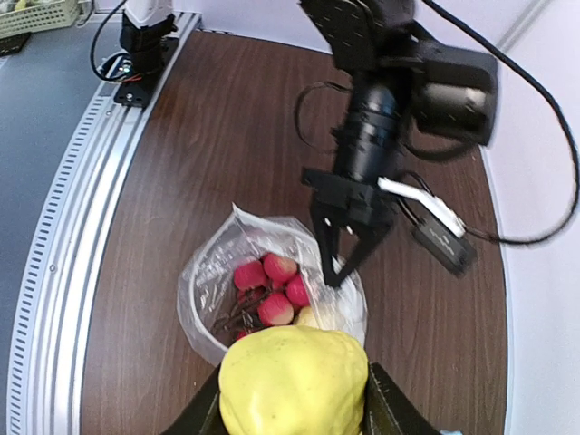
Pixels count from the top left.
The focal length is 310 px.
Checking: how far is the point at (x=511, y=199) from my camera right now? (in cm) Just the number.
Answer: 54.5
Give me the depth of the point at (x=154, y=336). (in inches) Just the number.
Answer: 13.7
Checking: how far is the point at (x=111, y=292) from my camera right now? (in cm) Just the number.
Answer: 35.5
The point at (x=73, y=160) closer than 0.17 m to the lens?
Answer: nope
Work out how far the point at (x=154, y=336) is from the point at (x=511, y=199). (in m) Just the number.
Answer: 0.701
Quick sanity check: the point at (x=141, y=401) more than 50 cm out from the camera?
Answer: nope
